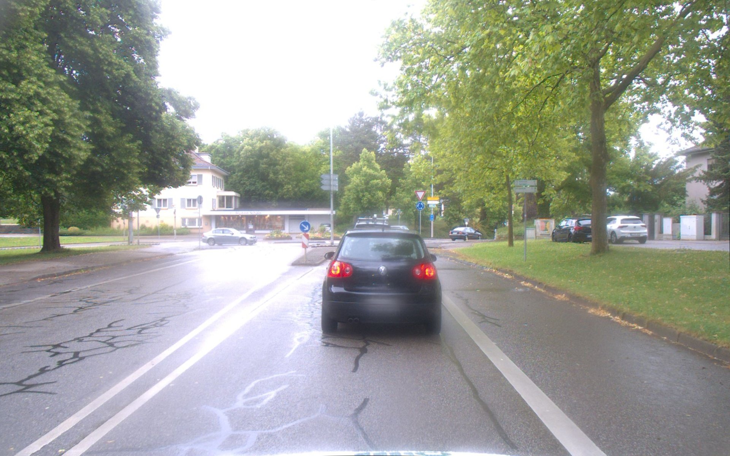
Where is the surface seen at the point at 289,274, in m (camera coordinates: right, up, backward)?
(-2.47, -1.45, -18.55)

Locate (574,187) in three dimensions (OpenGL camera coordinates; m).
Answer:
(16.98, 2.91, -51.17)

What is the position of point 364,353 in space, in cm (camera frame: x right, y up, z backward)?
(-8, -158, -788)

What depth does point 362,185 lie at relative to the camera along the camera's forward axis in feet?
257

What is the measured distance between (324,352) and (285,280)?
9.46m

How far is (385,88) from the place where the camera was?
19044mm

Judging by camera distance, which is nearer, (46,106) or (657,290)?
(657,290)

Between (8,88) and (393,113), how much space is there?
1301 cm

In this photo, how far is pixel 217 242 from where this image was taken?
49955 mm

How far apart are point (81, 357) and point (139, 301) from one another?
5.82m

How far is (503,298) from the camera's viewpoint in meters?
13.8

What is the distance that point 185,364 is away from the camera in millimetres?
6757

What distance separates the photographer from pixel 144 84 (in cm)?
2987

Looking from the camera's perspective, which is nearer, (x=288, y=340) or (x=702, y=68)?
(x=288, y=340)

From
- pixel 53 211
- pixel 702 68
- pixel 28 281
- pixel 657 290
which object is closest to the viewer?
pixel 657 290

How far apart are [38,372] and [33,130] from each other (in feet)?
55.0

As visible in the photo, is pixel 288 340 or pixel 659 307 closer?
pixel 288 340

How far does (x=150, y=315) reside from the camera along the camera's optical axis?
10688 mm

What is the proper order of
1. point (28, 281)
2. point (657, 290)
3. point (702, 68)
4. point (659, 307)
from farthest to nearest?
point (28, 281) > point (702, 68) > point (657, 290) > point (659, 307)

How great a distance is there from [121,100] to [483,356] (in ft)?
93.2

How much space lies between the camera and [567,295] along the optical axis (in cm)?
1433

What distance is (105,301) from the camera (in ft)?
43.1

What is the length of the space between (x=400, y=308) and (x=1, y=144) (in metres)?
18.0
